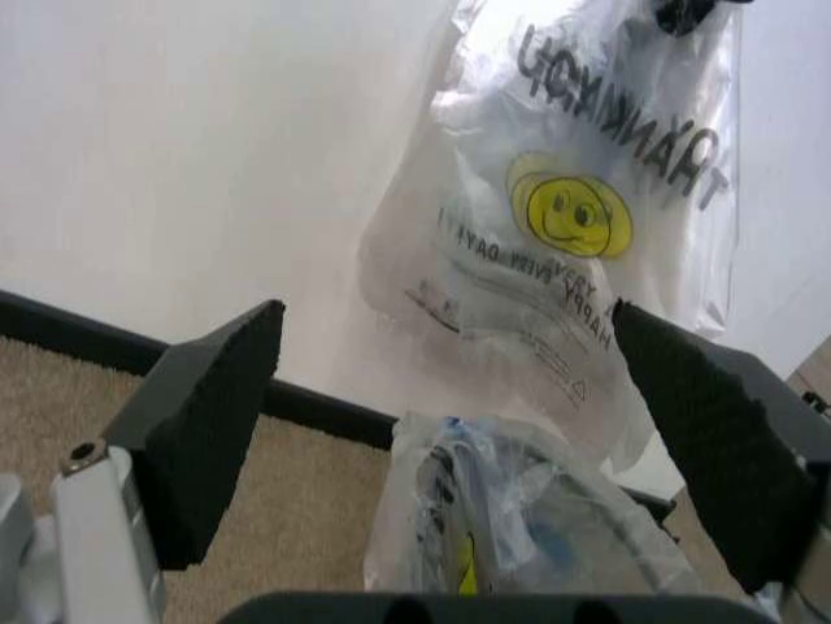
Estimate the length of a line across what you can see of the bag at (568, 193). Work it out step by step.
Physical size: about 30.3 cm
Opposite edges: (416, 132), (731, 260)
Size in pixels = sqrt((731 - 416)^2 + (260 - 132)^2) = 340 px
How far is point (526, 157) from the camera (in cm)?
40.2
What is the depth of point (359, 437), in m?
0.615
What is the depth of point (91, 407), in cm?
48.6
